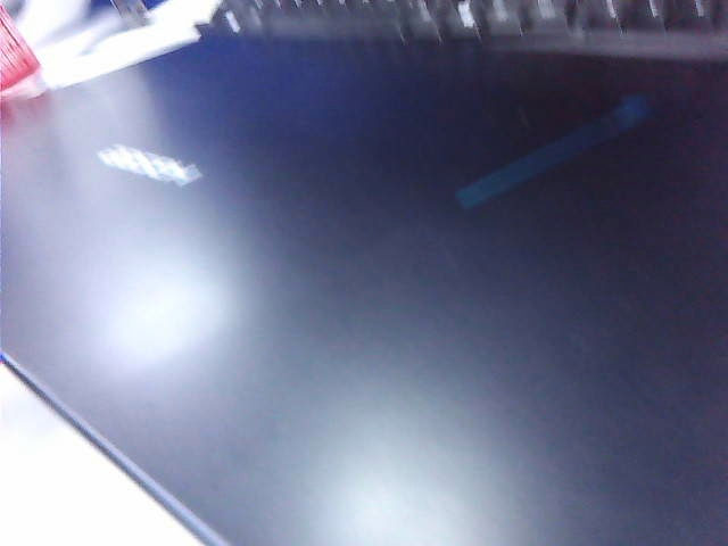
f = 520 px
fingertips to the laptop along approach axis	0.071 metres
